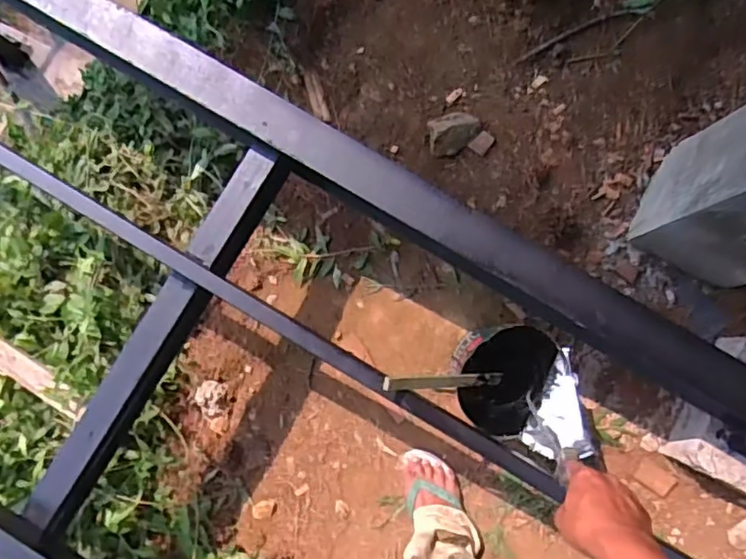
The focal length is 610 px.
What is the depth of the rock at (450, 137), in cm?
126.5
